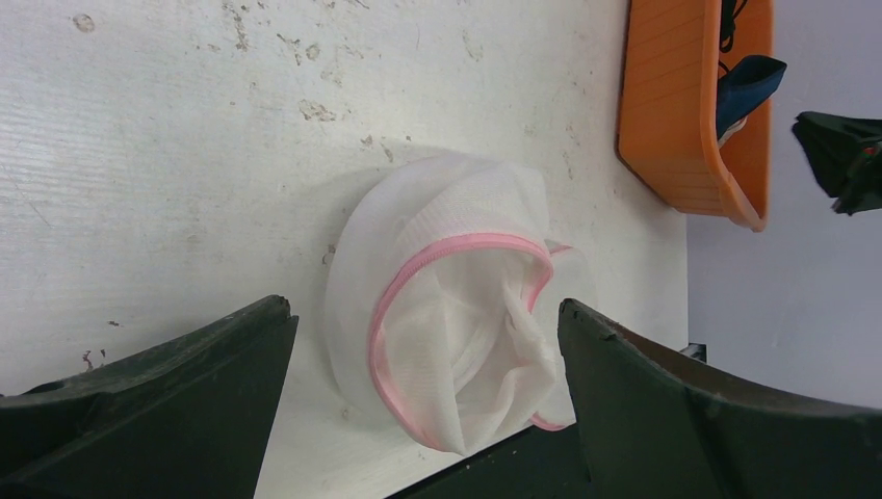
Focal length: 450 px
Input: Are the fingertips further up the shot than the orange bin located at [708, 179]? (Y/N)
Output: N.
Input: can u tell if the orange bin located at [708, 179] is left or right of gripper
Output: Right.
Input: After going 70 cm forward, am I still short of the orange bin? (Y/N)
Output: N.
